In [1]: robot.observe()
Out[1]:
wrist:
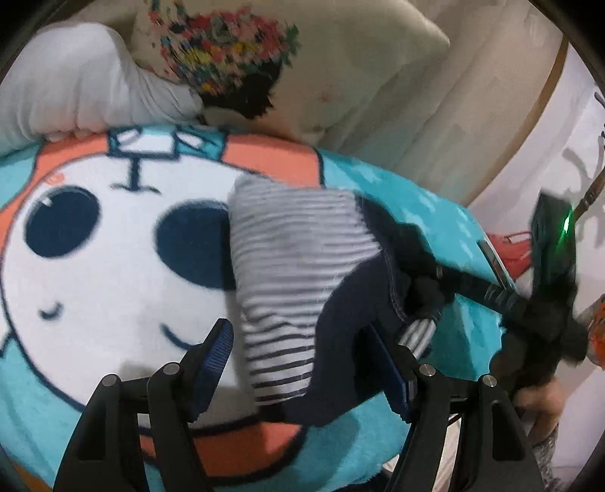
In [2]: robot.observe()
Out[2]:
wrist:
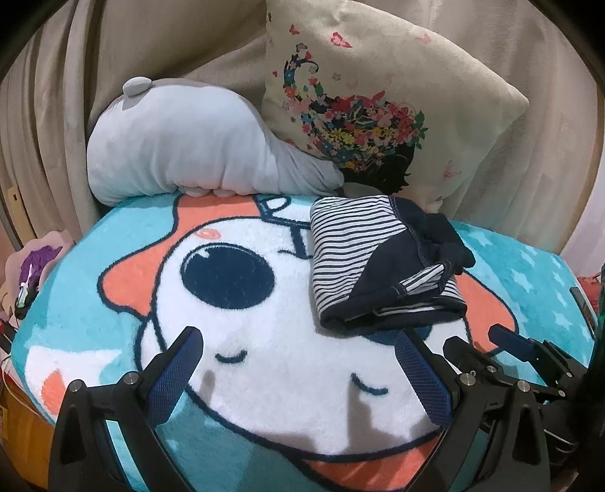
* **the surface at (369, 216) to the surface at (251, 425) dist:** 0.215 meters.
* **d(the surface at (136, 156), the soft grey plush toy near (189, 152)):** 0.088 meters.
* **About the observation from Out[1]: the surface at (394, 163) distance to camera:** 0.413 meters.
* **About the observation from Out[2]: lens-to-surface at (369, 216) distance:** 0.231 meters.
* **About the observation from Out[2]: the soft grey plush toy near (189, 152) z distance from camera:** 0.255 meters.
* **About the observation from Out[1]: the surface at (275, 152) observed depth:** 0.279 meters.
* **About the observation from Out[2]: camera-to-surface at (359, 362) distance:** 0.167 meters.
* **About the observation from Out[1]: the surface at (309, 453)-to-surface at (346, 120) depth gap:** 0.215 meters.
